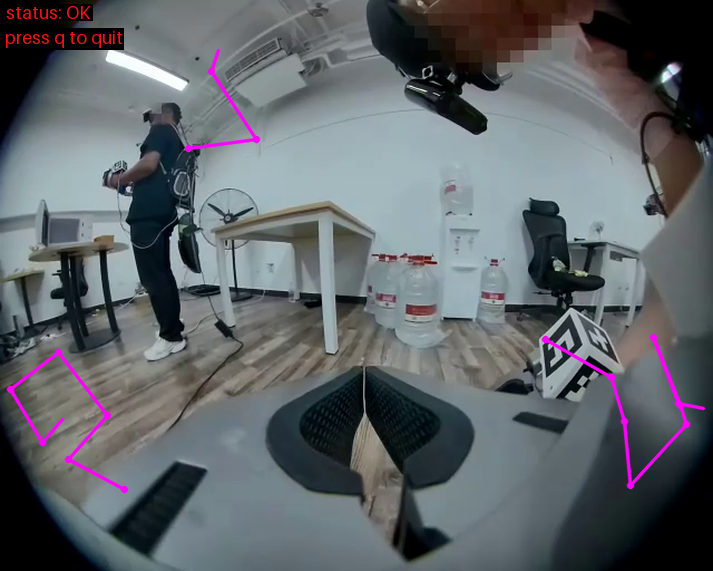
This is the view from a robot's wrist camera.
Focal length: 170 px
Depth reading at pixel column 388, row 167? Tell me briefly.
Somewhere near 1.42 m.
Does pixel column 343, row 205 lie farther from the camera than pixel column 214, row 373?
yes
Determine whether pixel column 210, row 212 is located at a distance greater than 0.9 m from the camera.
yes
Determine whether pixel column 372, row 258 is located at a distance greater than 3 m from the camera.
no
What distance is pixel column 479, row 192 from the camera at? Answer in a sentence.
The camera is 1.23 m from pixel column 479, row 192.
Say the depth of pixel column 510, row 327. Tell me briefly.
Estimated at 1.02 m.
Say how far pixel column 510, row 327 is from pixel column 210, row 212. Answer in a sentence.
They're about 3.23 m apart.
